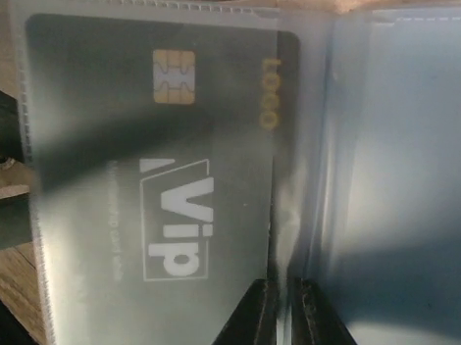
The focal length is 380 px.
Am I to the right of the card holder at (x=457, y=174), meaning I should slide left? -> no
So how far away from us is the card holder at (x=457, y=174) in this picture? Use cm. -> I'd say 7.4 centimetres.
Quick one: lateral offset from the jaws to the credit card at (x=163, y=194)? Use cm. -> About 2.8 centimetres left.
